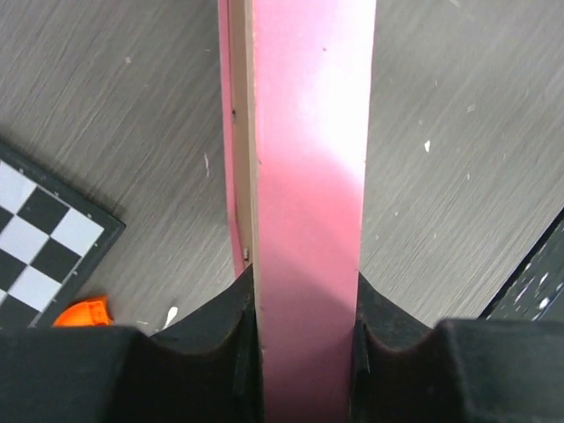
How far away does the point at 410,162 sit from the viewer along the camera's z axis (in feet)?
1.414

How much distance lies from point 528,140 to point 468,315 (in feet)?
0.733

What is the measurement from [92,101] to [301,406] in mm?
391

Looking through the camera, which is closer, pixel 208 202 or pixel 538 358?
pixel 538 358

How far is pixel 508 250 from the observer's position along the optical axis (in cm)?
46.2

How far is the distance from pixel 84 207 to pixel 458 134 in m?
0.400

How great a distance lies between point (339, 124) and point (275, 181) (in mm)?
16

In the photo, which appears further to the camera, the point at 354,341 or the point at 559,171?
the point at 559,171

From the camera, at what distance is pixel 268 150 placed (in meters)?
0.071

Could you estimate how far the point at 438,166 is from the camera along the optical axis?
434 millimetres

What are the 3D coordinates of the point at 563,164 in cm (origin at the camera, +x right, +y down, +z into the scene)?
(33.9, -5.7, 44.8)

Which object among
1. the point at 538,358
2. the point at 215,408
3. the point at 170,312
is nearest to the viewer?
the point at 538,358

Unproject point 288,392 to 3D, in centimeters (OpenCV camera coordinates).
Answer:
(0.2, 4.1, 8.7)

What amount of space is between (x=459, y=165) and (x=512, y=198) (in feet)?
0.272

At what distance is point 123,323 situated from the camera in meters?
0.440

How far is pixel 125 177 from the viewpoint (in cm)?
41.2

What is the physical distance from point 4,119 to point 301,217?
425 millimetres

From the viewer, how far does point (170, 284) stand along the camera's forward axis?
1.431ft

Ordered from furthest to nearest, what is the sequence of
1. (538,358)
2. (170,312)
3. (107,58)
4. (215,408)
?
(170,312) > (107,58) > (215,408) > (538,358)

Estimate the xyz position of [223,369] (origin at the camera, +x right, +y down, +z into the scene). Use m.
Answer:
(-0.009, 0.026, 0.065)

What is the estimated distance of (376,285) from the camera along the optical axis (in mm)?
456

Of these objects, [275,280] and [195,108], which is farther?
[195,108]

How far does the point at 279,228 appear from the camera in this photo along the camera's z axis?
7.6 cm
